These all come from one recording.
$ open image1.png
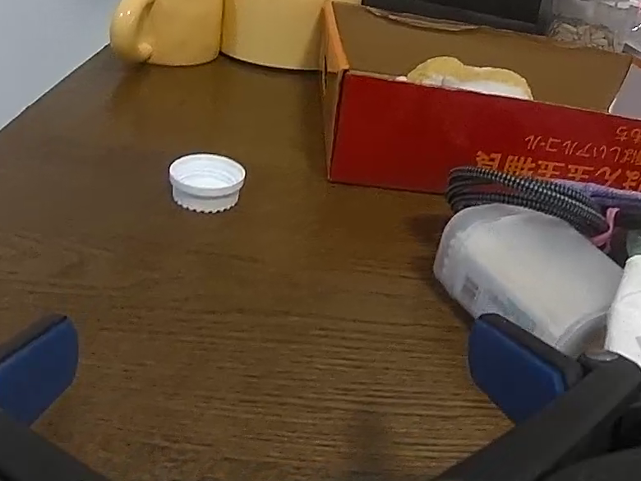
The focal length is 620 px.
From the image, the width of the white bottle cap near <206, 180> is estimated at 4.1 cm.
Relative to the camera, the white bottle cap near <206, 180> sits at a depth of 32.7 cm.
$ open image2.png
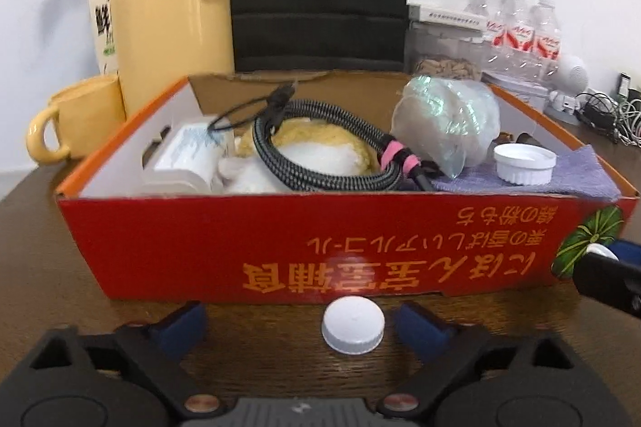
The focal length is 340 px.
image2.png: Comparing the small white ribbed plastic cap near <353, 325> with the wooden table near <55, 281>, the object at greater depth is the wooden table.
